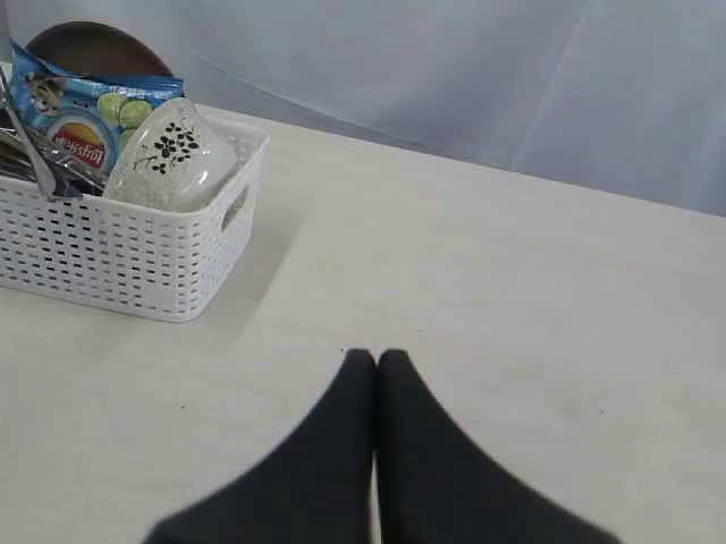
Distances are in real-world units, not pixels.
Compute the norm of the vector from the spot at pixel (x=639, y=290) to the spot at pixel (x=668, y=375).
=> 10.5 cm
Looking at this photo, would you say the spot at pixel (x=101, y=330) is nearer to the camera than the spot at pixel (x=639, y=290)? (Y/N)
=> Y
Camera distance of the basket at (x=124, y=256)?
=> 35.4 cm
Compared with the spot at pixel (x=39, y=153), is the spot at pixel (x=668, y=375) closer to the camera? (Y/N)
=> N
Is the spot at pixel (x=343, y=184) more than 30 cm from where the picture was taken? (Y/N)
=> Y
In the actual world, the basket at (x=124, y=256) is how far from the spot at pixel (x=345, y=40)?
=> 42.1 cm
